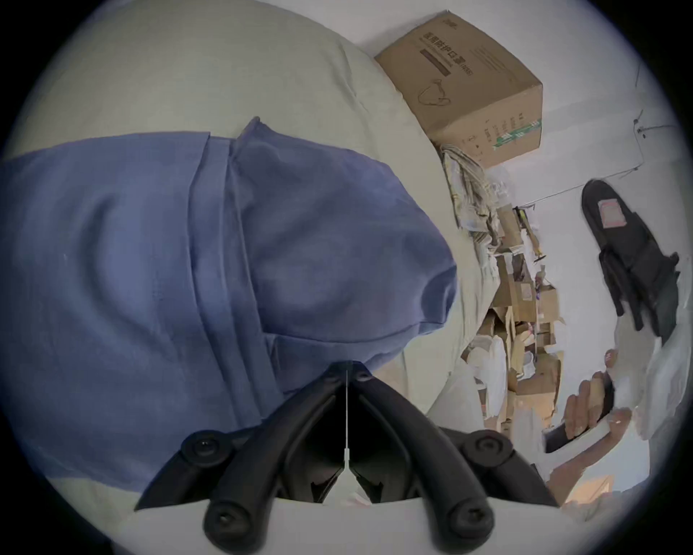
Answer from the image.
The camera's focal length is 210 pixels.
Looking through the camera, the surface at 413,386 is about 19.4 cm away.
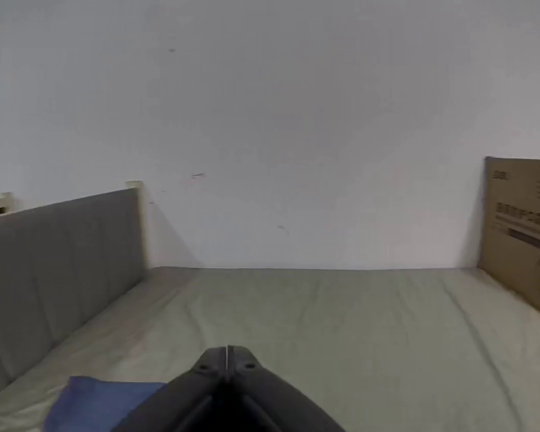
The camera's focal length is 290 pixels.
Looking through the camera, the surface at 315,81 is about 105.6 cm away.
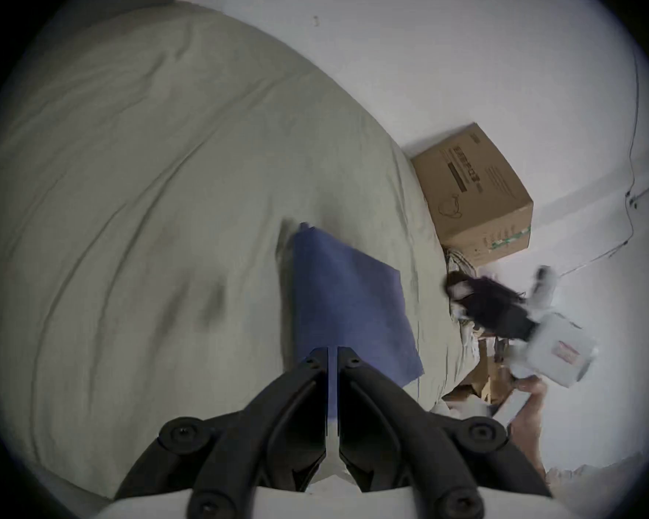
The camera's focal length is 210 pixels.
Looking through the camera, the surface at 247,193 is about 21.6 cm away.
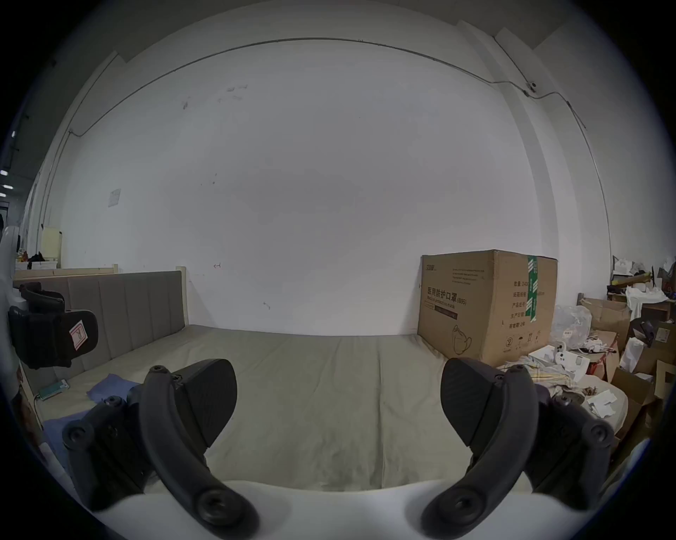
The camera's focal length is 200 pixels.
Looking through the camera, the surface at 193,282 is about 108.0 cm away.
